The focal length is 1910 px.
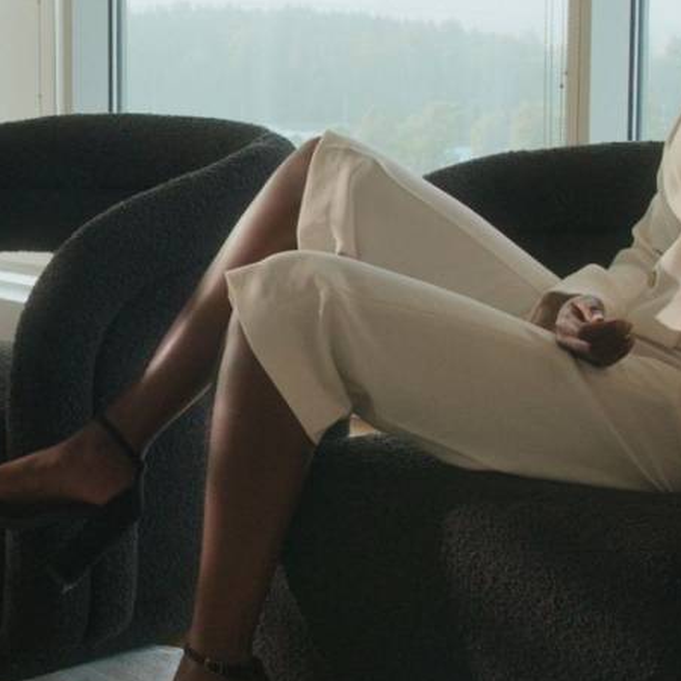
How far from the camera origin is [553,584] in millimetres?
1985

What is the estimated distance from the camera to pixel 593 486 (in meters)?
2.12

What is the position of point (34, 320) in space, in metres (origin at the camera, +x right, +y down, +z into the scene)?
(-0.41, -0.03, 2.54)

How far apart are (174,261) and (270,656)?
0.59 m

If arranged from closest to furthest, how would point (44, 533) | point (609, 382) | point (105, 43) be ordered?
point (609, 382), point (44, 533), point (105, 43)

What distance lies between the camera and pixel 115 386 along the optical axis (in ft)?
8.63

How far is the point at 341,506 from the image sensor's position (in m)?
2.19

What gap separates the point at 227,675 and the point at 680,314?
2.17 ft

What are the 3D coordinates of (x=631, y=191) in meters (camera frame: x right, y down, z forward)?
(0.39, -0.20, 2.58)

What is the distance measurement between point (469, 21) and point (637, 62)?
503mm

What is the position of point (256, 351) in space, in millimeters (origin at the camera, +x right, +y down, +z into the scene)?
(-93, 12, 2120)

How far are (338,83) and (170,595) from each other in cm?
244

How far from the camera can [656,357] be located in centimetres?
220

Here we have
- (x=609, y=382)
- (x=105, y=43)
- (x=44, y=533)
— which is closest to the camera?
(x=609, y=382)

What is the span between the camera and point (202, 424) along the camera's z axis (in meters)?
2.76

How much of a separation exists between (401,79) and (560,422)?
109 inches

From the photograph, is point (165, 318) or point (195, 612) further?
point (165, 318)

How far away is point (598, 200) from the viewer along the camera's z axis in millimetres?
2601

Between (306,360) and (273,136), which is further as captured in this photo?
(273,136)

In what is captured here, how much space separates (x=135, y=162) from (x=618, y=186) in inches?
31.4

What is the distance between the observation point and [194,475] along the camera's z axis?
277cm

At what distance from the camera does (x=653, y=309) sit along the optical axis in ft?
7.43

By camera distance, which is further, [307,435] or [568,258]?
[568,258]
